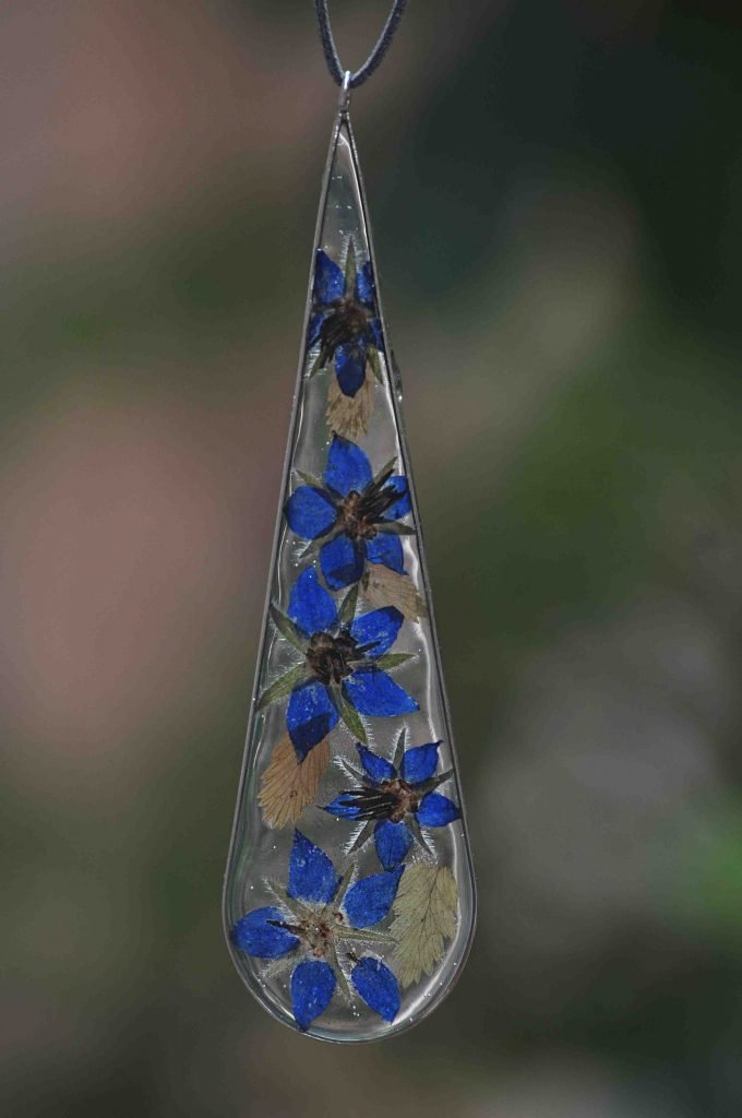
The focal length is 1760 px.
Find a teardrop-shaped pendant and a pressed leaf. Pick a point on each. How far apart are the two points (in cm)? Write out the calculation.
Teardrop-shaped pendant: pixel (345, 696), depth ≈ 17.9 cm
Pressed leaf: pixel (422, 919), depth ≈ 17.9 cm
Difference in the image plane ≈ 2.4 cm
Depth difference = 17.9 − 17.9 = 0.0 cm
Distance = √(difference in the image plane² + depth difference²) = √(2.4² + 0.0²) = 2.4 cm
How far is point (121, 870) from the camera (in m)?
0.223
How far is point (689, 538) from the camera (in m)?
0.218
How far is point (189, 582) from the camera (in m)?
0.220
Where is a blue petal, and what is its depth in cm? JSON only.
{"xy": [310, 715], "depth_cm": 17.9}
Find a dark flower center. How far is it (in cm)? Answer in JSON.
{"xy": [384, 800], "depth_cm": 17.9}
